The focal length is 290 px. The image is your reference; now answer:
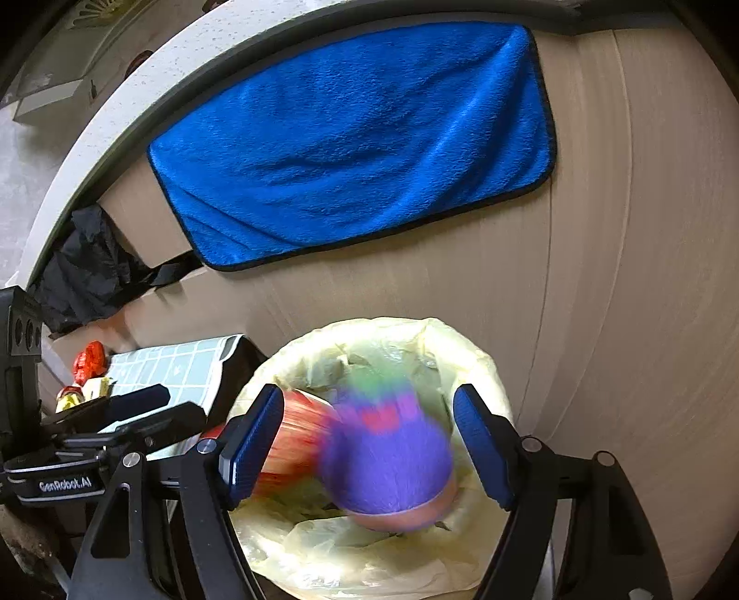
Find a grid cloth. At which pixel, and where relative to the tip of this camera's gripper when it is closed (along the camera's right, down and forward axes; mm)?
(180, 369), offset (-242, 37, 174)

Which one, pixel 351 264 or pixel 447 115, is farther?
pixel 351 264

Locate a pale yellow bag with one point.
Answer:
(462,567)

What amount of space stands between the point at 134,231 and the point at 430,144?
33.8 cm

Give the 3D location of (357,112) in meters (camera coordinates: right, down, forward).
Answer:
(-0.008, -0.147, 0.171)

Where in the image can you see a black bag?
(87, 273)

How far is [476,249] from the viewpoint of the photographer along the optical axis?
0.25 metres

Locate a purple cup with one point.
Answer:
(388,456)

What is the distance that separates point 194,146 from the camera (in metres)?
0.18

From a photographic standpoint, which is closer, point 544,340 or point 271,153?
point 271,153

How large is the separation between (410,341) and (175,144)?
0.28 meters

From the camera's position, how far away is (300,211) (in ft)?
0.74

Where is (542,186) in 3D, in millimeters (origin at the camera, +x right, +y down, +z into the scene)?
(156, -113, 201)

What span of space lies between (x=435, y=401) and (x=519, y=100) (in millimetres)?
271

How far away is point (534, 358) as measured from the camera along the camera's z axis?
1.125ft

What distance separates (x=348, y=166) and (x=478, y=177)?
0.340 ft

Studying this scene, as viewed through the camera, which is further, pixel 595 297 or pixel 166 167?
pixel 595 297

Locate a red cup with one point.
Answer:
(295, 443)

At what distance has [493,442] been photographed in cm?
7.4

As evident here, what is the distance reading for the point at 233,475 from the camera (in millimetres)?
65

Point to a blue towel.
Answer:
[355, 138]

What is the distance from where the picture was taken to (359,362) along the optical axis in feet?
0.88

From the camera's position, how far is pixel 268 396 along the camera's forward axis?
103 millimetres
